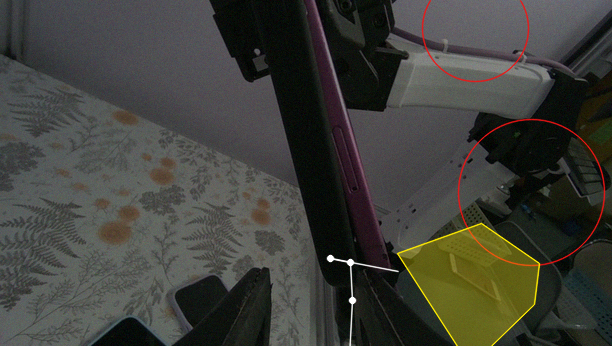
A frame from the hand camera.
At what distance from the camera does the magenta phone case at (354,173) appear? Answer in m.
I'd say 0.097 m.
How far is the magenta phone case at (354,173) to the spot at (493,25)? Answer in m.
It's about 0.689 m.
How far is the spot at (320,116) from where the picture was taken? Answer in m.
Roughly 0.091 m from the viewpoint.
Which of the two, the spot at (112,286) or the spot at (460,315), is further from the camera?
The spot at (460,315) sits farther back.
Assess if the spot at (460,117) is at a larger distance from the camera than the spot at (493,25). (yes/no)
Yes.
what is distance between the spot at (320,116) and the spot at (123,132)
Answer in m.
Close to 0.623 m.
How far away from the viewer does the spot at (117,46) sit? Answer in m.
Around 0.637 m.
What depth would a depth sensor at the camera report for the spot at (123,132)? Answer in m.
Roughly 0.597 m from the viewpoint.
